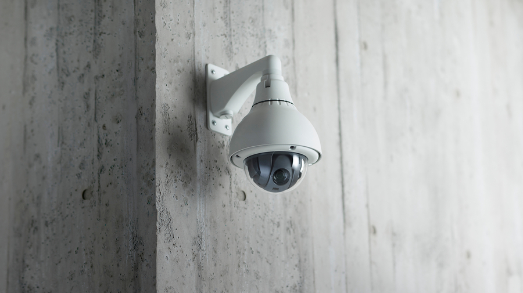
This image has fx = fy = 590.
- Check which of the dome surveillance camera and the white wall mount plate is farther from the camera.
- The white wall mount plate.
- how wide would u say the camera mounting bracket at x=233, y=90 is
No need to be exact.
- Around 0.1 metres.
